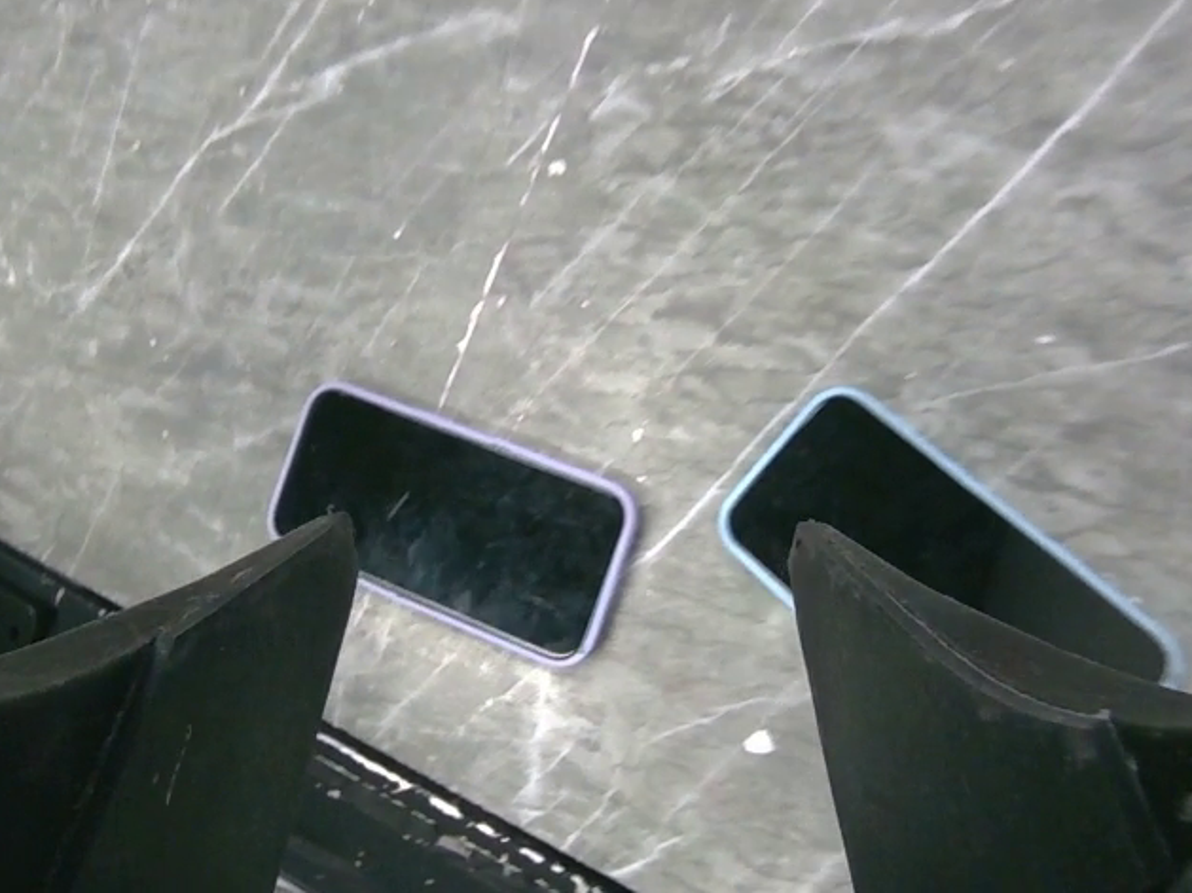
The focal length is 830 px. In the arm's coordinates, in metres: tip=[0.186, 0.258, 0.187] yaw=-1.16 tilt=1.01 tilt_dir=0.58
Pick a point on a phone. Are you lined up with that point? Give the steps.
Phone: at (493, 528)
Spot straight below the gripper: (708, 532)
Error right in the picture ≈ -0.084 m
Error up in the picture ≈ 0.002 m
Picture right, in the arm's axes = (cos(yaw), sin(yaw)) = (cos(-1.16), sin(-1.16)) = (0.399, -0.917)
Picture up, in the arm's axes = (-sin(yaw), cos(yaw)) = (0.917, 0.399)
Move = error right · picture right + error up · picture up = -0.084 · (0.399, -0.917) + 0.002 · (0.917, 0.399) = (-0.032, 0.078) m
New position = tip + move = (0.186, 0.258) + (-0.032, 0.078) = (0.154, 0.336) m
Distance to move = √((-0.032)² + 0.078²) = 0.084 m
Lined up (within 0.02 m)? 0.084 ≥ 0.02, so no
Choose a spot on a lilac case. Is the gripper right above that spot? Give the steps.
Lilac case: at (499, 446)
Spot straight below the gripper: (708, 532)
Error right in the picture ≈ -0.083 m
Error up in the picture ≈ 0.035 m
Picture right, in the arm's axes = (cos(yaw), sin(yaw)) = (cos(-1.16), sin(-1.16)) = (0.399, -0.917)
Picture up, in the arm's axes = (-sin(yaw), cos(yaw)) = (0.917, 0.399)
Move = error right · picture right + error up · picture up = -0.083 · (0.399, -0.917) + 0.035 · (0.917, 0.399) = (-0.001, 0.090) m
New position = tip + move = (0.186, 0.258) + (-0.001, 0.090) = (0.185, 0.348) m
Distance to move = √((-0.001)² + 0.090²) = 0.090 m
Lined up (within 0.02 m)? 0.090 ≥ 0.02, so no
